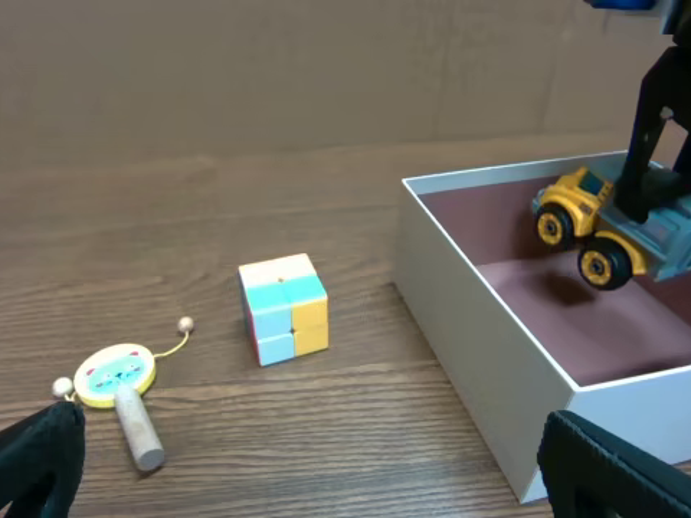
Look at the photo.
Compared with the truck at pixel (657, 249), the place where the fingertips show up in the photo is lower.
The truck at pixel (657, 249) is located 28.0 cm from the end effector's fingertips.
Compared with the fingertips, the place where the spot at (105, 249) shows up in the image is higher.
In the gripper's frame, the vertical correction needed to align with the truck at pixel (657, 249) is 4.6 cm down.
